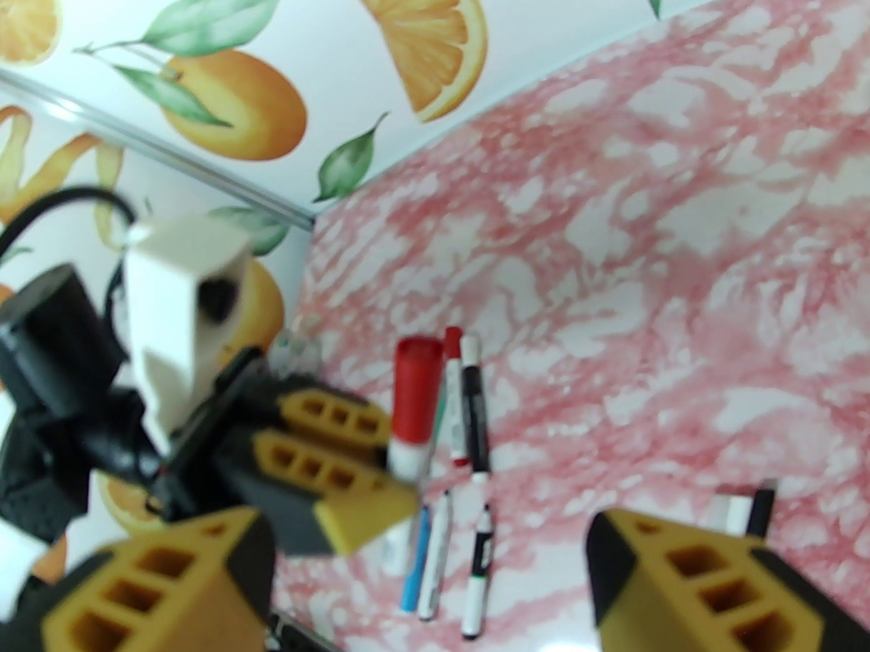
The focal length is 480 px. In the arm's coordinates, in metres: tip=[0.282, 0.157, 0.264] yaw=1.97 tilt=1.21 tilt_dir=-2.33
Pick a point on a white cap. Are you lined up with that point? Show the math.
White cap: pixel (470, 346)
Going straight down, the gripper lands at: (722, 525)
Error right in the image ≈ -0.204 m
Error up in the image ≈ 0.209 m
Image right, in the arm's axes = (cos(yaw), sin(yaw)) = (cos(1.97), sin(1.97)) = (-0.389, 0.921)
Image up, in the arm's axes = (-sin(yaw), cos(yaw)) = (-0.921, -0.389)
Move = error right × image right + error up × image up = -0.204 × (-0.389, 0.921) + 0.209 × (-0.921, -0.389) = (-0.113, -0.269) m
Goal = tip + move = (0.282, 0.157) + (-0.113, -0.269) = (0.169, -0.112) m
Length of the move = √((-0.113)² + (-0.269)²) = 0.292 m
Lined up (within 0.02 m)? 0.292 ≥ 0.02, so no
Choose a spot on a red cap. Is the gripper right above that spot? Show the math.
Red cap: pixel (419, 356)
Going straight down, the gripper lands at: (722, 525)
Error right in the image ≈ -0.028 m
Error up in the image ≈ 0.060 m
Image right, in the arm's axes = (cos(yaw), sin(yaw)) = (cos(1.97), sin(1.97)) = (-0.389, 0.921)
Image up, in the arm's axes = (-sin(yaw), cos(yaw)) = (-0.921, -0.389)
Move = error right × image right + error up × image up = -0.028 × (-0.389, 0.921) + 0.060 × (-0.921, -0.389) = (-0.044, -0.049) m
Goal = tip + move = (0.282, 0.157) + (-0.044, -0.049) = (0.238, 0.108) m
Length of the move = √((-0.044)² + (-0.049)²) = 0.066 m
Lined up (within 0.02 m)? 0.066 ≥ 0.02, so no
